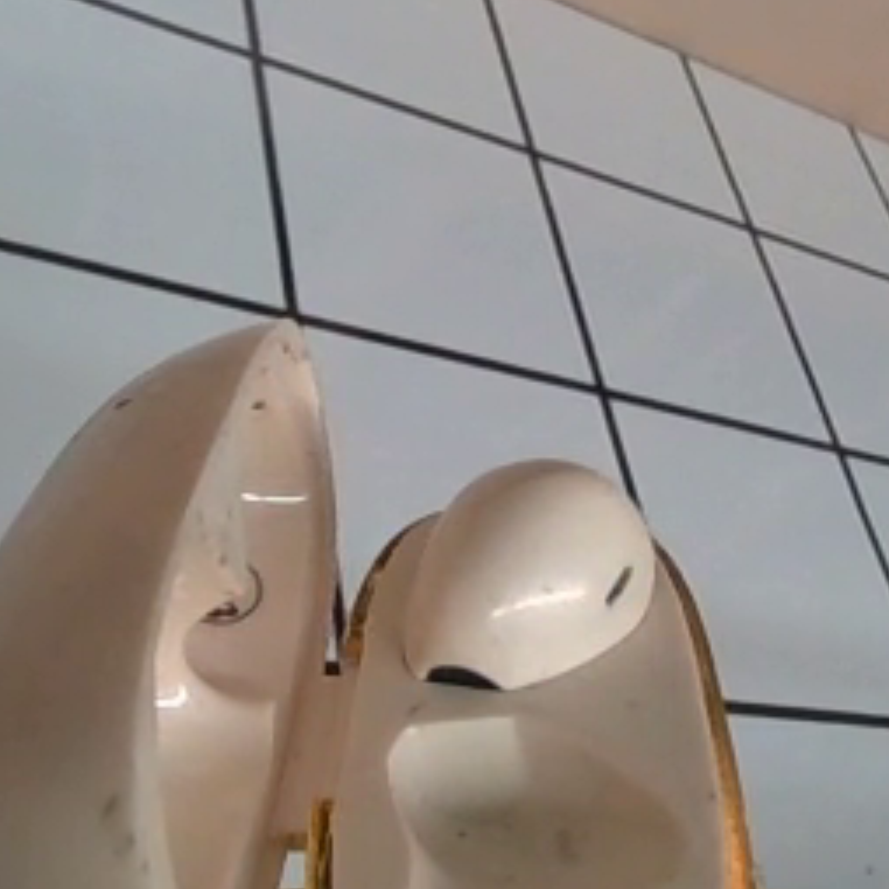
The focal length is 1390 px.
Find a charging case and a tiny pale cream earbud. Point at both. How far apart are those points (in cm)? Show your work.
Charging case: pixel (530, 862), depth: about 7.5 cm
Tiny pale cream earbud: pixel (537, 572), depth: about 8.7 cm
Gap across the image: about 1.5 cm
Depth gap = 8.7 - 7.5 = 1.2 cm
Distance = sqrt(gap across the image^2 + depth gap^2) = sqrt(1.5^2 + 1.2^2) = 1.9 cm
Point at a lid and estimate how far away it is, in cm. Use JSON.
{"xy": [131, 663], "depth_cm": 6.1}
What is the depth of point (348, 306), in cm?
36.6
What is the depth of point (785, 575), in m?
0.404
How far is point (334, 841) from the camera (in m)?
0.073
